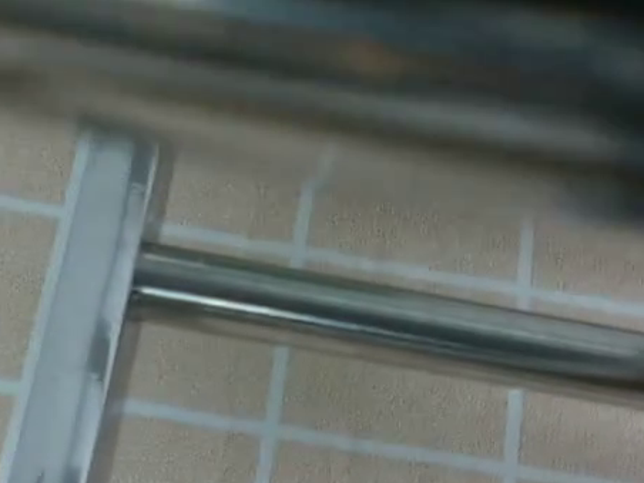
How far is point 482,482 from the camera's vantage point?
0.829 feet

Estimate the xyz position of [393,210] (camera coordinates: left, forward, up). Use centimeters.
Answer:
(-1.5, 27.8, 0.7)

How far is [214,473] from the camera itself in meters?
0.245

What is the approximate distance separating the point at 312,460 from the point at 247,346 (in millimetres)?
27

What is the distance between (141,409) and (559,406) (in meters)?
0.085

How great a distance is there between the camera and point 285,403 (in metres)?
0.254

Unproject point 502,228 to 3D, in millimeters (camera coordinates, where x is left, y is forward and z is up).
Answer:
(-39, 280, 3)

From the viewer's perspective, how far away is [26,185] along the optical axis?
270 mm

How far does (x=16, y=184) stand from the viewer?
26.9cm

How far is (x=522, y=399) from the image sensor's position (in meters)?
0.263

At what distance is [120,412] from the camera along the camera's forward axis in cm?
24.8

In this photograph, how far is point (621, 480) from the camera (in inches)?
10.05

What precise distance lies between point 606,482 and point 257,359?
0.242 ft

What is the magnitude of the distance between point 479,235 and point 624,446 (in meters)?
0.054
